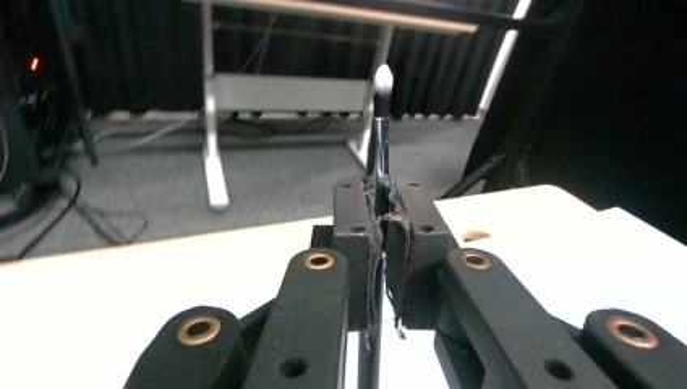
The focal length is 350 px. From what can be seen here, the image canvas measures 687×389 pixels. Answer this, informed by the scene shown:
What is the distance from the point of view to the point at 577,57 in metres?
1.18

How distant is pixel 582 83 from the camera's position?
1.17 metres

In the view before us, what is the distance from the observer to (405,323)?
84 millimetres

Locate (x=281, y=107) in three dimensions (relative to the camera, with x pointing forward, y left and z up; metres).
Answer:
(1.603, 0.284, 0.397)

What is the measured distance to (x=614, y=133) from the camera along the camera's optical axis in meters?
1.08

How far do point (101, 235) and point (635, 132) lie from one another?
169.4 cm

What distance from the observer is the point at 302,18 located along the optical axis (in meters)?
1.71

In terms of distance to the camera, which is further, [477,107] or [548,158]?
[477,107]

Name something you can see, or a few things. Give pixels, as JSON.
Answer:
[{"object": "makeup brush", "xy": [381, 122]}]

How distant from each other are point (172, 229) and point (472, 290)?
4.333 feet

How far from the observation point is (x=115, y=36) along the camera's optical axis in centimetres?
164.4

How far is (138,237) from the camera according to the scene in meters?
1.17

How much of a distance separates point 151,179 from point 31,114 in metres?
0.44

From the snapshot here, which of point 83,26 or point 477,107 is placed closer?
point 83,26

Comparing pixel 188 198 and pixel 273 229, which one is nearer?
pixel 273 229

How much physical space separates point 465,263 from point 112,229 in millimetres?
1375

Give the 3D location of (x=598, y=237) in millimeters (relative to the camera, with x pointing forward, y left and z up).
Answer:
(432, -316, -53)

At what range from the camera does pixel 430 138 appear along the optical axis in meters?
2.25
